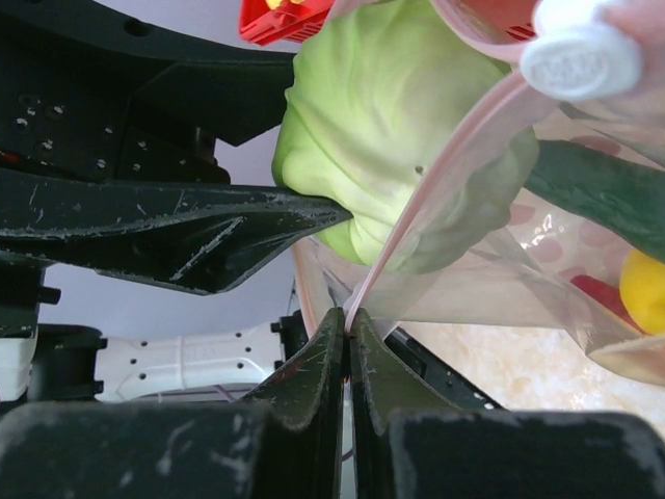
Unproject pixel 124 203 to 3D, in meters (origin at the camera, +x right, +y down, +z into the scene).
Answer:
(-0.064, -0.014, 0.143)

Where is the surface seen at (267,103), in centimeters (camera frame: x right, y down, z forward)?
(-2.6, -5.9, 18.2)

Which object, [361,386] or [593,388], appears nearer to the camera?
[361,386]

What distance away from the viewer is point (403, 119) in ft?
0.403

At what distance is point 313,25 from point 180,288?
0.273m

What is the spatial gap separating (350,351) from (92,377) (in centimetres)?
46.4

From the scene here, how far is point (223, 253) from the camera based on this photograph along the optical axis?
17.9 cm

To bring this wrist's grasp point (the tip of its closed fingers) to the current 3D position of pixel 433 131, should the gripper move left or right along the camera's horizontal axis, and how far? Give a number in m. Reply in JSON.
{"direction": "right", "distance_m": 0.022}

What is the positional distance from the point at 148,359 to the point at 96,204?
39.7 centimetres

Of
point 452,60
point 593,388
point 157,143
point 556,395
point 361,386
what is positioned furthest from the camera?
point 556,395

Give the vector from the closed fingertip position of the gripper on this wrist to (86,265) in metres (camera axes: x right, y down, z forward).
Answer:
(-0.087, -0.016, 0.004)

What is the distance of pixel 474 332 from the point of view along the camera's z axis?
46.7 centimetres

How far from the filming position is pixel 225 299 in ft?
2.736

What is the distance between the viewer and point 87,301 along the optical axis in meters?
0.733

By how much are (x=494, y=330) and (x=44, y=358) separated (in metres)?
0.457

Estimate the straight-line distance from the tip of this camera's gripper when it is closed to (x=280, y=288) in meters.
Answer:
0.737

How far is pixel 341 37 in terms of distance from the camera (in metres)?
0.133

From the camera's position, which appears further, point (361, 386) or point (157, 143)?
point (157, 143)

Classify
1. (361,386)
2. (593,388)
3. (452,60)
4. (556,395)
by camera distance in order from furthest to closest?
(556,395) > (593,388) > (452,60) > (361,386)

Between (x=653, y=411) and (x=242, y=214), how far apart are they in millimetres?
332

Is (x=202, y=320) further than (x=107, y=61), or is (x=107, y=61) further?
(x=202, y=320)

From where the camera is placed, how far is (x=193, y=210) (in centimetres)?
14.4

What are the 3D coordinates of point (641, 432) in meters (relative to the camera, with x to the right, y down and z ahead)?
(0.023, 0.013, 0.031)

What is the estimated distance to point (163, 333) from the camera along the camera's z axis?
801mm

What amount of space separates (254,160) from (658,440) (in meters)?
0.744

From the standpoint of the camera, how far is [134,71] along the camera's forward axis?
0.554 ft

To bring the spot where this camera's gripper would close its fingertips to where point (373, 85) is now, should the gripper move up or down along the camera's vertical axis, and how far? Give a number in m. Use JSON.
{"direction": "up", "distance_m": 0.068}
